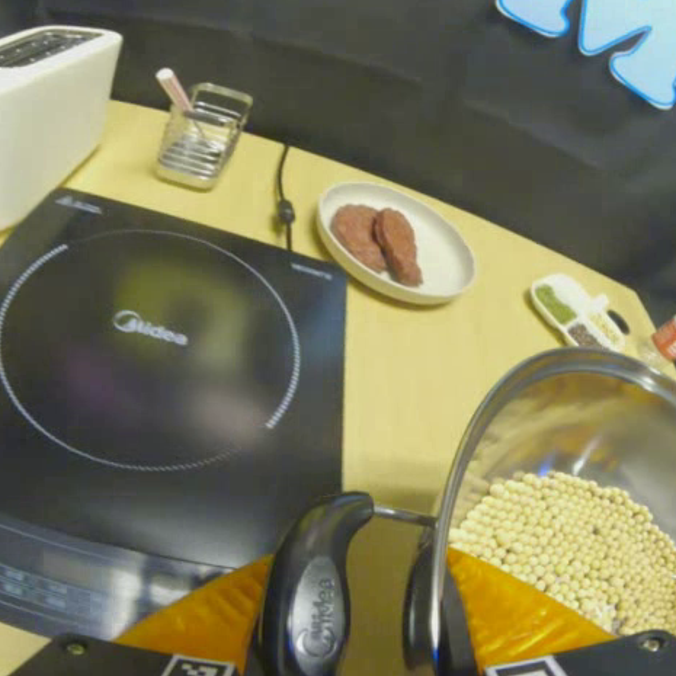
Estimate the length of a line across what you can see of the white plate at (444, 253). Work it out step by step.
True size ≈ 21.5 cm
Opposite edges: (318, 206), (472, 283)
Size in pixels = √((472 − 318)² + (283 − 206)²) = 172 px
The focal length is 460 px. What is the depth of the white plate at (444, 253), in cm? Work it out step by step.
Distance from the camera = focal length × true size ÷ size in pixels = 460 × 21.5 ÷ 172 = 57.5 cm
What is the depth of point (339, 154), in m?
0.684
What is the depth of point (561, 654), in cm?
6.7
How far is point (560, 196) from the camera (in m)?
0.748
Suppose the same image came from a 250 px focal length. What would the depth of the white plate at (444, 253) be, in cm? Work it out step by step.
Distance from the camera = focal length × true size ÷ size in pixels = 250 × 21.5 ÷ 172 = 31.2 cm
